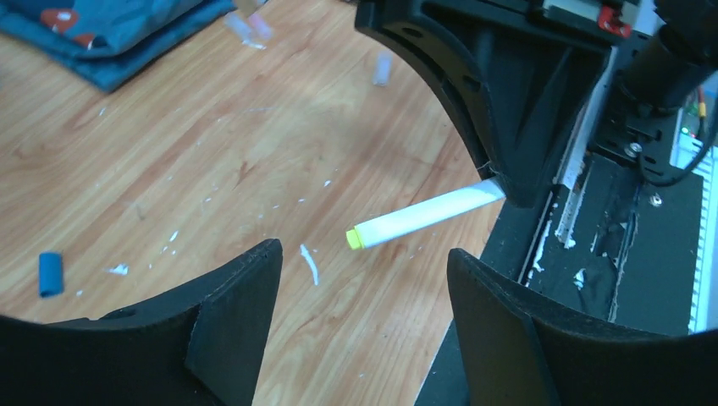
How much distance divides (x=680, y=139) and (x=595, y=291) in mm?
202

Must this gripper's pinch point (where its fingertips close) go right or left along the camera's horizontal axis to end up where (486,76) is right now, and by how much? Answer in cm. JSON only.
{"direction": "right", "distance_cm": 4.8}

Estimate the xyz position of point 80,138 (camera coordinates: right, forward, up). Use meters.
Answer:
(-0.247, 0.313, 0.059)

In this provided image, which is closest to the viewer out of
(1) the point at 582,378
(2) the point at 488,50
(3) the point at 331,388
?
(1) the point at 582,378

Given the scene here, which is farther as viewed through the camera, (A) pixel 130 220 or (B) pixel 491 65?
(A) pixel 130 220

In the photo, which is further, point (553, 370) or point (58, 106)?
point (58, 106)

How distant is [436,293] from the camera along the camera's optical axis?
0.269m

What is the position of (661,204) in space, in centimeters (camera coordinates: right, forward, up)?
(25.7, 31.4, 0.2)

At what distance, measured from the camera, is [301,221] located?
0.952ft

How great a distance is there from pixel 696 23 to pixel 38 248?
52.5 centimetres

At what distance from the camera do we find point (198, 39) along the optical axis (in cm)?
38.0

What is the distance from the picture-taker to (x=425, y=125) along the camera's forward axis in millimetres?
344

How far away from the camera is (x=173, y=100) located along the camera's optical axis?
0.339m

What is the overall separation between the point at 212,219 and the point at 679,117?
45.8cm

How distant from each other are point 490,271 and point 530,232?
8.52 inches

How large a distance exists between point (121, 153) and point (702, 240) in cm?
49.4

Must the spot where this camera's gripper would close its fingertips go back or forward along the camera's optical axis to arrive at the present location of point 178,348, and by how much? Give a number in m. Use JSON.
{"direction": "back", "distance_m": 0.081}

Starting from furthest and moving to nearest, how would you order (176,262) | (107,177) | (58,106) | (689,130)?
(689,130), (58,106), (107,177), (176,262)

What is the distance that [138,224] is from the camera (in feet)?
0.917

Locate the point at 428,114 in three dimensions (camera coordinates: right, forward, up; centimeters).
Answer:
(6.0, 35.0, 8.8)

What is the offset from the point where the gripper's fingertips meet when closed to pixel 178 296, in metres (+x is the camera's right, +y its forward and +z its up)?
(-0.044, -0.062, -0.003)

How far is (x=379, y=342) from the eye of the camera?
0.251 m

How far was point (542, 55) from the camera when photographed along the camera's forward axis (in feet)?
0.506

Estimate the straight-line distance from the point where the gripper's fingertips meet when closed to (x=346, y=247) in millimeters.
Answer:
134

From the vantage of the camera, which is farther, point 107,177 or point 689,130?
point 689,130

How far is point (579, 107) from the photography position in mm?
167

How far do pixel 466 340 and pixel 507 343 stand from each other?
0.034 metres
